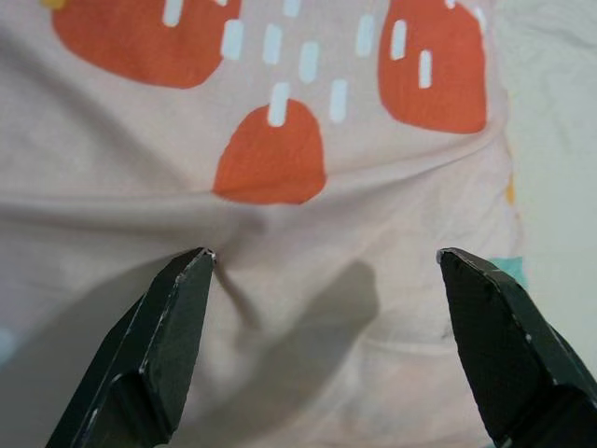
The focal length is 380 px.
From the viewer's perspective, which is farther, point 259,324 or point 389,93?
point 389,93

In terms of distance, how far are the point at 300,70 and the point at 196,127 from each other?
4.8cm

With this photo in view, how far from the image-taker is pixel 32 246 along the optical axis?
0.340 ft

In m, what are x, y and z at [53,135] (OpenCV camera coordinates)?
(-0.073, -0.026, 0.109)

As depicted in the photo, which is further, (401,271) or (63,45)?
(401,271)

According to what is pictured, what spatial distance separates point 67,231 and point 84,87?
0.145 feet

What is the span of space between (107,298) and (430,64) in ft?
0.517

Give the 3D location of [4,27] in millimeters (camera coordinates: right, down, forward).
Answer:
(-90, -60, 113)

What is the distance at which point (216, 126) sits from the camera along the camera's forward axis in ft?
0.402

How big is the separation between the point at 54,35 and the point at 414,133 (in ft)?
0.427

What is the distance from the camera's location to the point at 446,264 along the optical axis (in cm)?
10.8

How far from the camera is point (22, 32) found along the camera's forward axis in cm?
11.3

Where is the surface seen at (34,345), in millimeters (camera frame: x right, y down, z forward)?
(-75, 34, 105)

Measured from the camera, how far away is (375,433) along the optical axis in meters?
0.143

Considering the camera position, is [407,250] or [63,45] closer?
[63,45]

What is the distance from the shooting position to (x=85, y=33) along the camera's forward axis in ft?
0.384

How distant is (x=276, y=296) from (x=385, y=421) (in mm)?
68

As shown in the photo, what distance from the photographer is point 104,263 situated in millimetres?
106

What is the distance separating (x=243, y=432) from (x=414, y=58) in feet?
0.532

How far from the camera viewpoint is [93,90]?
4.48 inches

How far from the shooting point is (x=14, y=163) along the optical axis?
0.347ft
